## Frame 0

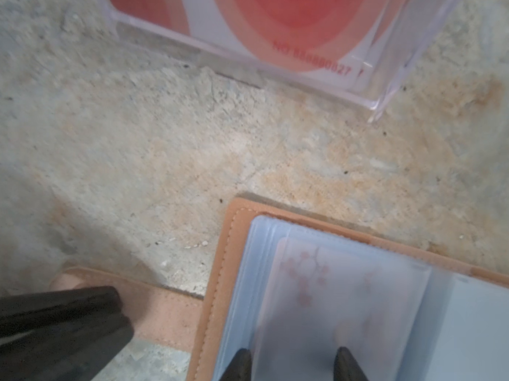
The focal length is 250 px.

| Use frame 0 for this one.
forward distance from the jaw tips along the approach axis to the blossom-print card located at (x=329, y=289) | 1 cm |
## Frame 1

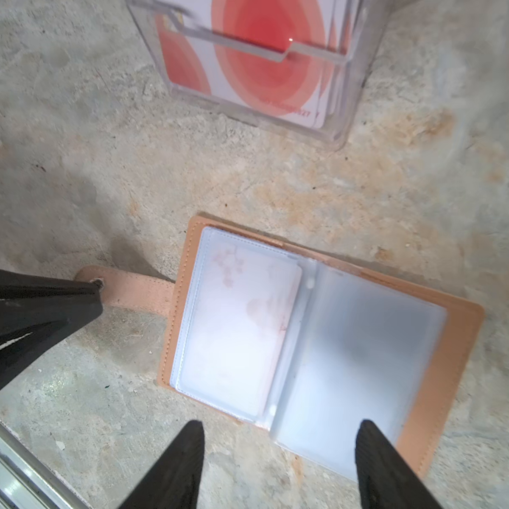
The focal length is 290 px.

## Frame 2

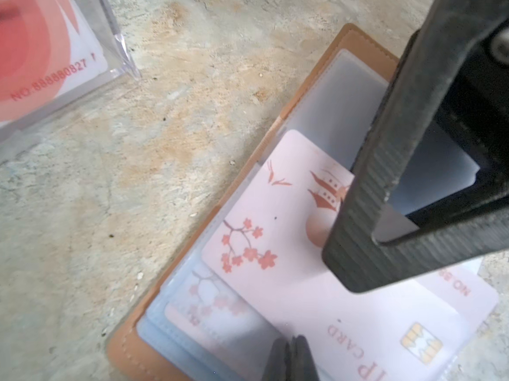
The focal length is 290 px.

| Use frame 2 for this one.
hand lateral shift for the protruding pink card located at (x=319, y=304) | right 1 cm |
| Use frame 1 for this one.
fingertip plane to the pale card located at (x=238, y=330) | 7 cm |
